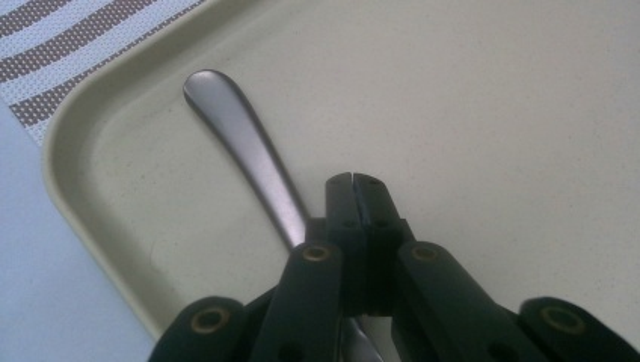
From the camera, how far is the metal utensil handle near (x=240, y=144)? 11.8 cm
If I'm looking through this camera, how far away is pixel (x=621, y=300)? 11.4 cm
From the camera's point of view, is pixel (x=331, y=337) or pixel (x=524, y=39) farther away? Pixel (x=524, y=39)
